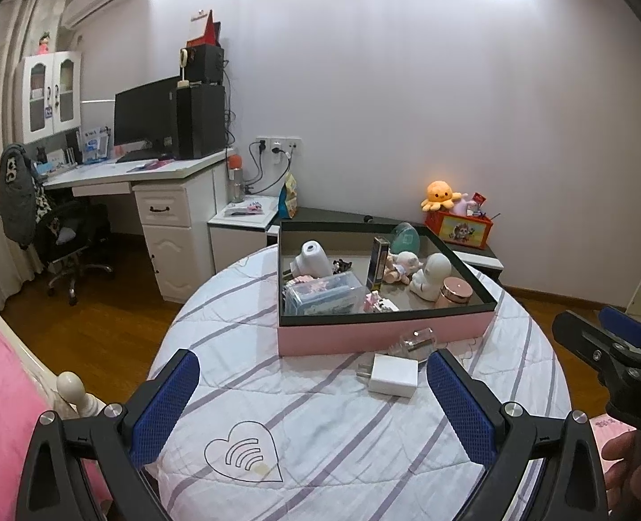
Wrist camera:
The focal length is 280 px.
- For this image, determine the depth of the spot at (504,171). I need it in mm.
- 1264 millimeters
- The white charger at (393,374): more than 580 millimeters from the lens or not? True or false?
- False
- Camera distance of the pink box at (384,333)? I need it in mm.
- 293 millimeters
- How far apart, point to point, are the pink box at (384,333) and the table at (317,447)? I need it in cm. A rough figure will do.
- 14 centimeters
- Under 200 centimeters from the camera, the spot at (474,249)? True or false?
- True
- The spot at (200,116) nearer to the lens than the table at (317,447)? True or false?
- False
